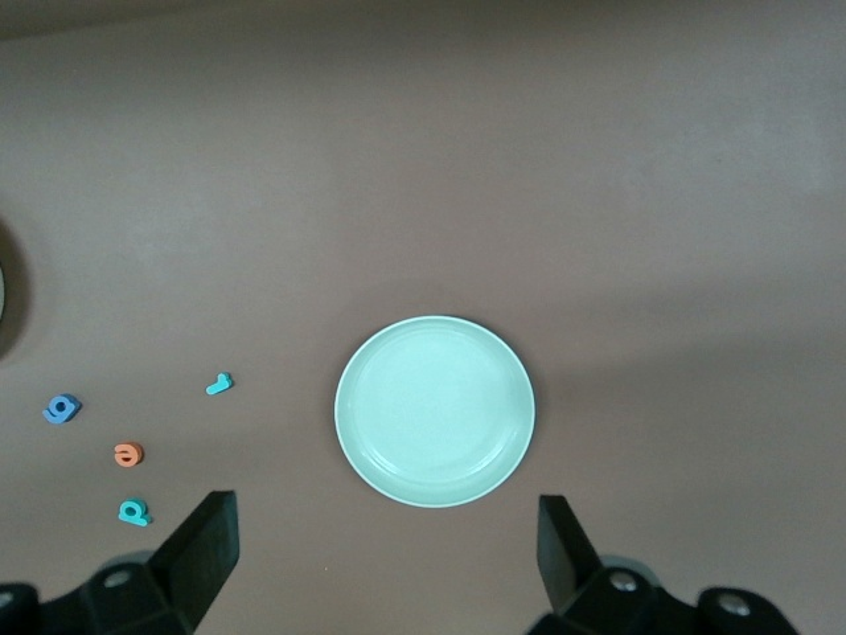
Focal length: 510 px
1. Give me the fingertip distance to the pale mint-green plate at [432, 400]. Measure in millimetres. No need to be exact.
~363 millimetres
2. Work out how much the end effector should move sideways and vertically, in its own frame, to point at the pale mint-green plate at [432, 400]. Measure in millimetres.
21 millimetres right, 64 millimetres down
